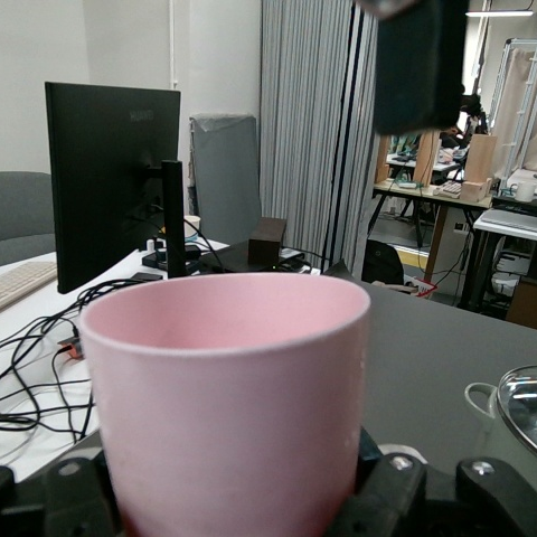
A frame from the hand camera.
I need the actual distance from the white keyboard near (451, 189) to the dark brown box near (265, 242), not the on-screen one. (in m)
I'd say 1.749 m.

